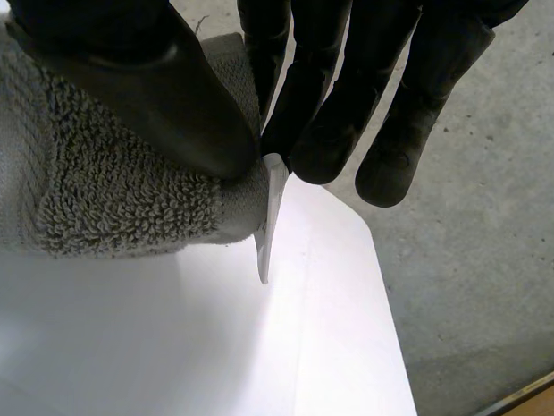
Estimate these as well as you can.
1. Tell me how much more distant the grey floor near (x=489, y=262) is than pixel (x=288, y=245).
Approx. 30.8 centimetres
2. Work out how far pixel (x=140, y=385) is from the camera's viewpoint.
Approx. 17.3 centimetres
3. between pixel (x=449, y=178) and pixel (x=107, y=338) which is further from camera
Pixel (x=449, y=178)
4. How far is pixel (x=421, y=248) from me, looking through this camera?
Approx. 69.4 centimetres
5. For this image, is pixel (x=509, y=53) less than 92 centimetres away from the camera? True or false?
True
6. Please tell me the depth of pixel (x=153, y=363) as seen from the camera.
Approx. 18.6 centimetres
